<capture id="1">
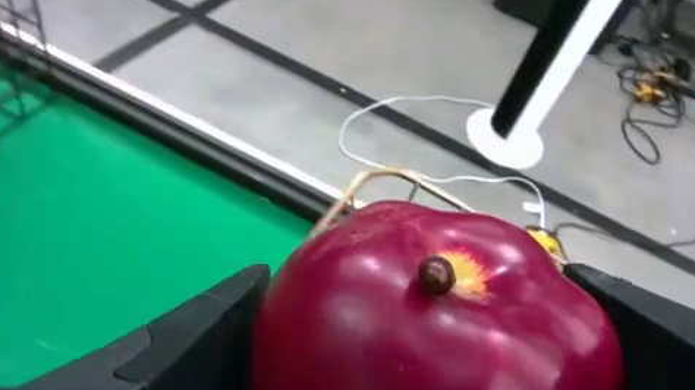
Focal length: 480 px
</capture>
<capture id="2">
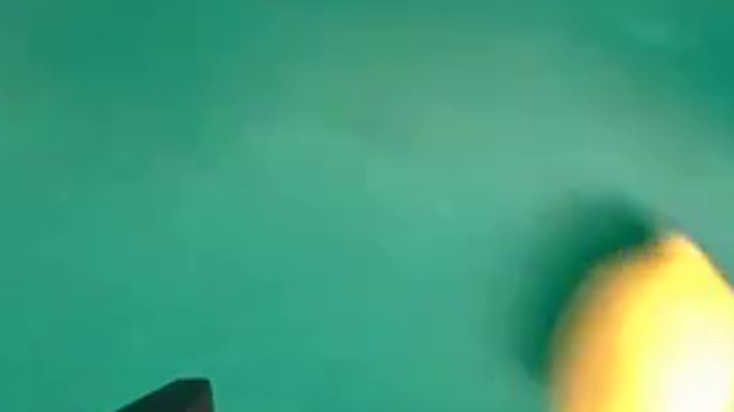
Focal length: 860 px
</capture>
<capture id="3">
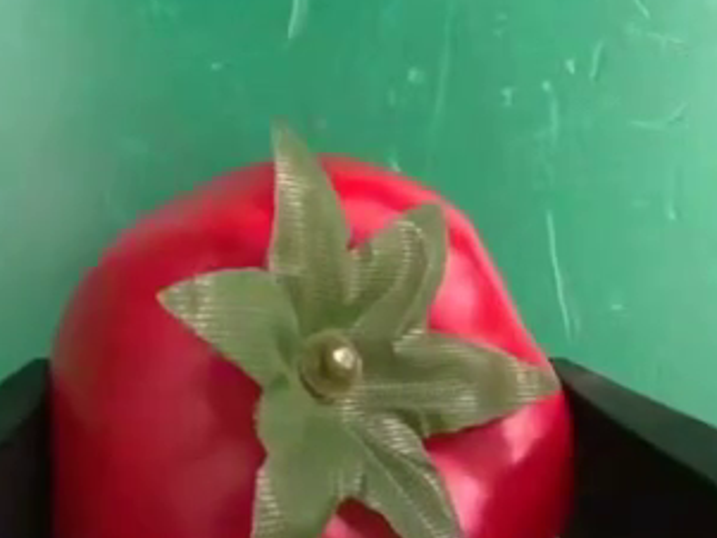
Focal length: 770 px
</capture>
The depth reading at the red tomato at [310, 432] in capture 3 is 7 centimeters.
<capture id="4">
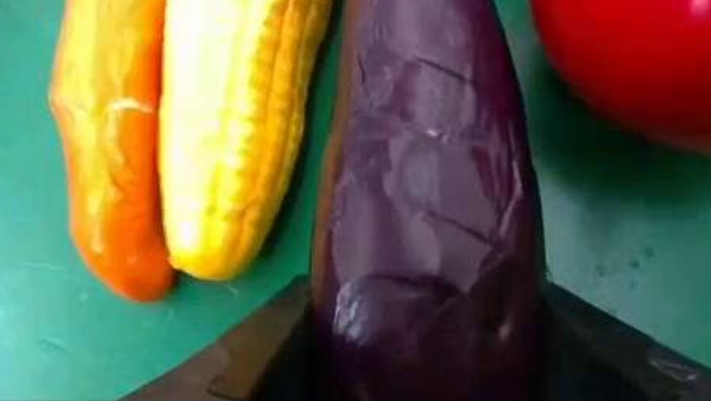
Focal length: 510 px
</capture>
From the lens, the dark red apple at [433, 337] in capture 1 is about 7 centimeters away.
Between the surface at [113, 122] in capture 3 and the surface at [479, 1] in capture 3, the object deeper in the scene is the surface at [479, 1] in capture 3.
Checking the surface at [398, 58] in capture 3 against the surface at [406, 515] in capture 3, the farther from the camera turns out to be the surface at [398, 58] in capture 3.
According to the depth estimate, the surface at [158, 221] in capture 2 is 23 centimeters from the camera.
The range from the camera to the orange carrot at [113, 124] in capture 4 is 12 centimeters.
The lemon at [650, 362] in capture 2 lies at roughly 21 centimeters from the camera.
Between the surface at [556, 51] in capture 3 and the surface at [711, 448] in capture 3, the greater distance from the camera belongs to the surface at [556, 51] in capture 3.
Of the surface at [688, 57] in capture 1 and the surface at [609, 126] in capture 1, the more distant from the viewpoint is the surface at [688, 57] in capture 1.
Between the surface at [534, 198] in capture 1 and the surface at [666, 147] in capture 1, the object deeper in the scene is the surface at [666, 147] in capture 1.
